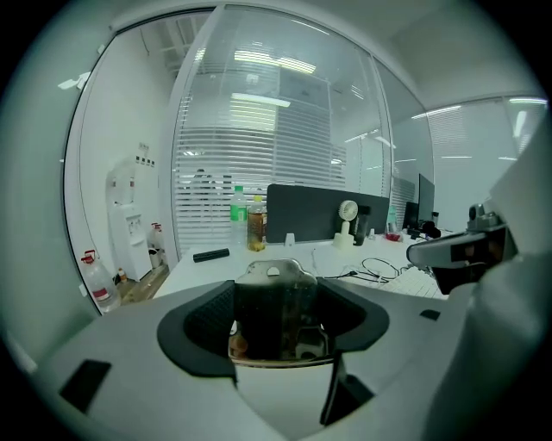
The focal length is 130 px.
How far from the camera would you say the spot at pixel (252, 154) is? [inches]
Roughly 19.6 in.
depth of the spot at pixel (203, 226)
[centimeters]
Roughly 48.7 cm.
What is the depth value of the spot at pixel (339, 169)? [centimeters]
Its depth is about 62.5 cm.
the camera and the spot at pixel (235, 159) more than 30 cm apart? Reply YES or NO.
YES
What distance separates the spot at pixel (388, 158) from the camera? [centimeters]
68.9 cm or so.
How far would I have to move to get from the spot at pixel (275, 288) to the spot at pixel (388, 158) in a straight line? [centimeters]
They're about 109.8 cm apart.
